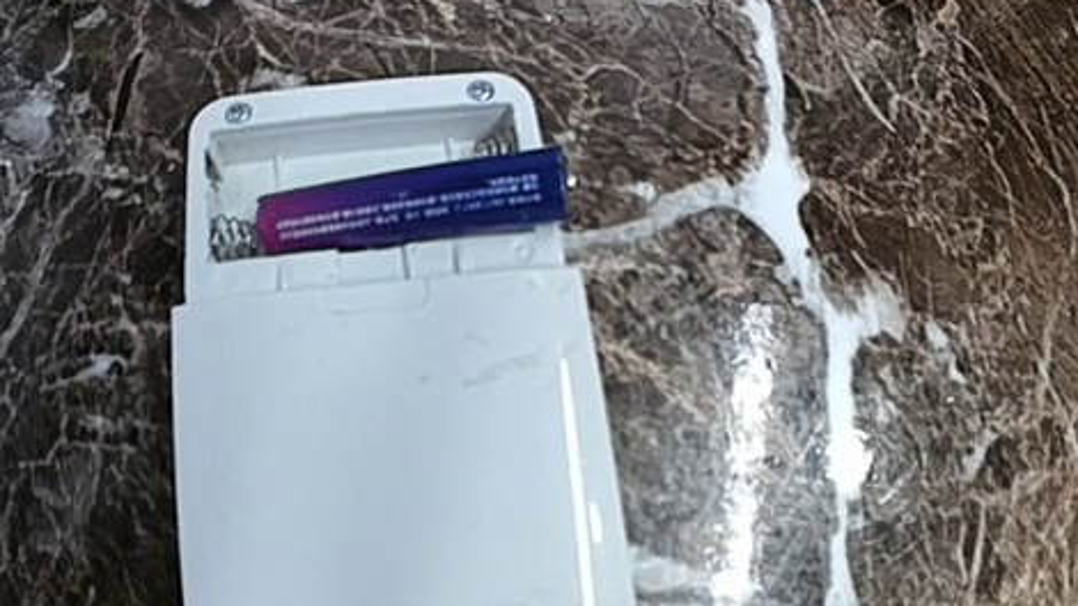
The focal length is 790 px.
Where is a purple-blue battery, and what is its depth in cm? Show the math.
Position in the image: (494, 191)
Edge pixels: (255, 226), (564, 184)
Size in the image = sqrt((564 - 255)^2 + (226 - 184)^2) = 312 px
Actual size ≈ 4.1 cm
Distance = focal length * actual size / size in the image = 790 * 4.1 / 312 = 10.4 cm
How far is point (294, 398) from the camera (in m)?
0.095
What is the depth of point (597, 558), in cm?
9.1
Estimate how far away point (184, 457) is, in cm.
9.3
